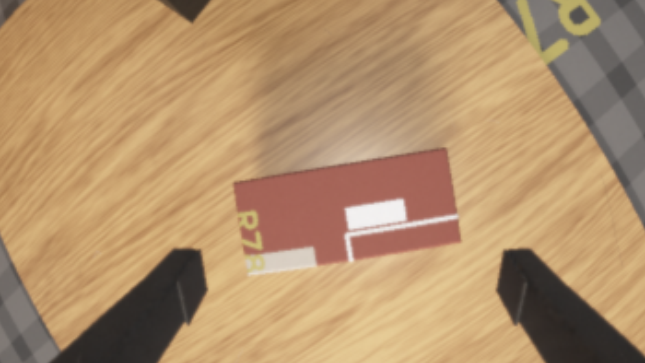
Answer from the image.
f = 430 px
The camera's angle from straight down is 6 deg.
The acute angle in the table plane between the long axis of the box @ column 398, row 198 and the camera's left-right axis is 9 deg.
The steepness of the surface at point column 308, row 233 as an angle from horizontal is 0 deg.
